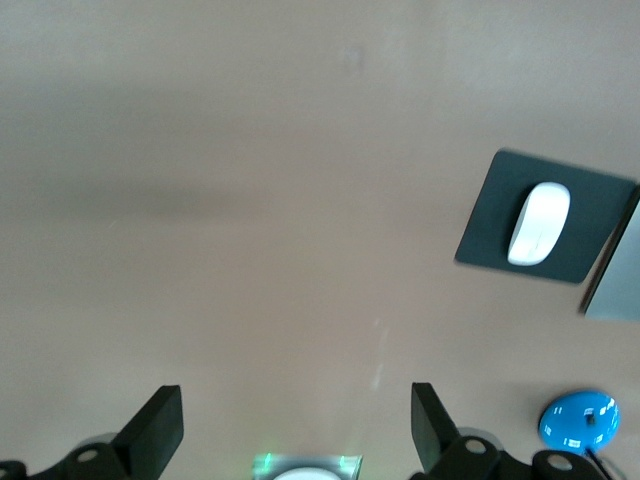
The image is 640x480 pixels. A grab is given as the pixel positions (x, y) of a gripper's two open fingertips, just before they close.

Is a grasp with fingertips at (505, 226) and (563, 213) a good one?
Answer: Yes

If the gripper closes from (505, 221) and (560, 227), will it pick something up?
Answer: Yes

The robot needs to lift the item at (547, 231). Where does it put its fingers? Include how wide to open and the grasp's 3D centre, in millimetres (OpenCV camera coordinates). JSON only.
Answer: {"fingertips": [[508, 205], [572, 199]], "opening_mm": 87, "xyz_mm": [282, -54, 498]}

